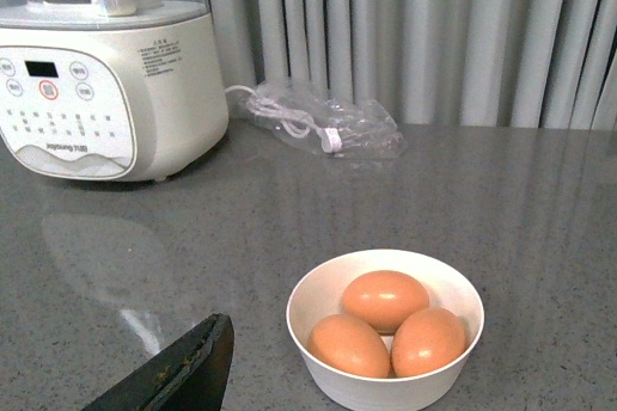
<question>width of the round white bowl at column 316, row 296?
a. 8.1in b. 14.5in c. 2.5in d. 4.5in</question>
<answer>d</answer>
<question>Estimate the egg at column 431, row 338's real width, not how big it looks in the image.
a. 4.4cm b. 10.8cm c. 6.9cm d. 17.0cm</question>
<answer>a</answer>
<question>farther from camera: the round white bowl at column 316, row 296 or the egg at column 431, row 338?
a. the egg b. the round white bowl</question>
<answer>b</answer>
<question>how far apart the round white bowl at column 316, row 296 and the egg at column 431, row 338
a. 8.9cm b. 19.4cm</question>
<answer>a</answer>
